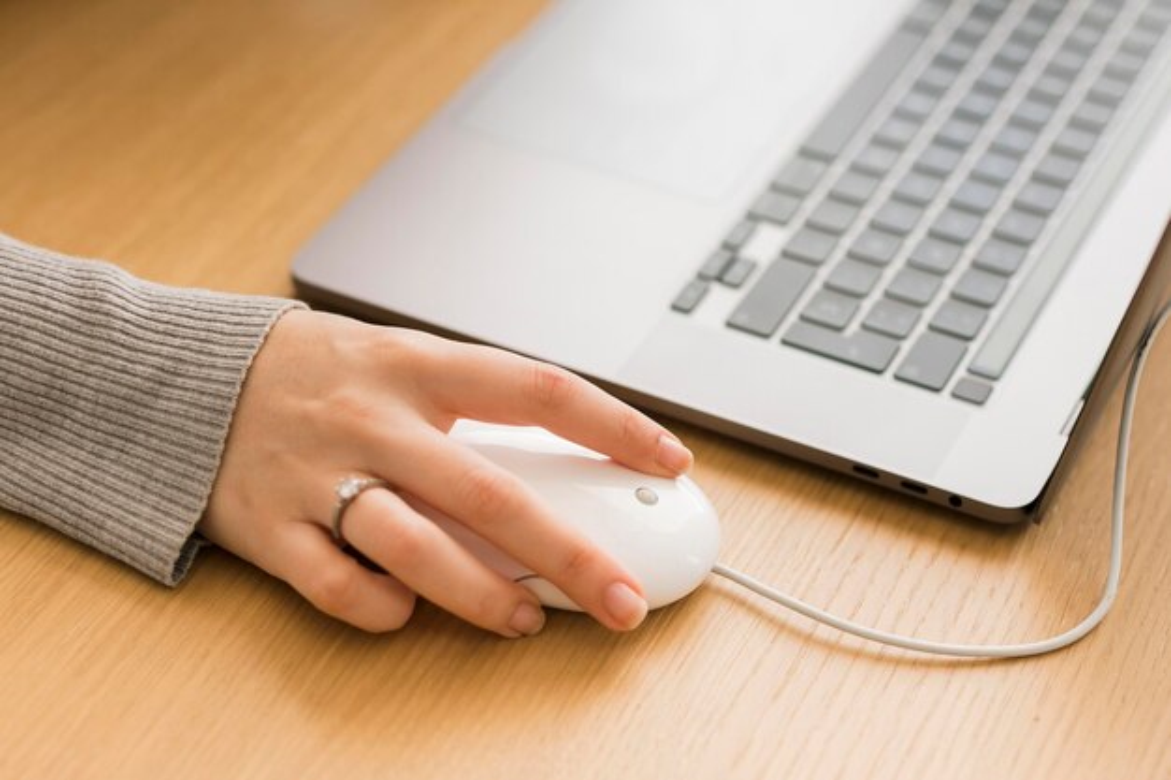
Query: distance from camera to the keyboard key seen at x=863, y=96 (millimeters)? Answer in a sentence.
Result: In camera coordinates, the keyboard key seen at x=863, y=96 has a depth of 848mm.
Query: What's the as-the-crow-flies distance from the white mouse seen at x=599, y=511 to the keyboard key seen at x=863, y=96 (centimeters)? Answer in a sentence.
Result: The actual distance between the white mouse seen at x=599, y=511 and the keyboard key seen at x=863, y=96 is close to 25.8cm.
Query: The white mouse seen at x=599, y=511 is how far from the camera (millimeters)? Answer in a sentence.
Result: The camera is separated from the white mouse seen at x=599, y=511 by 665mm.
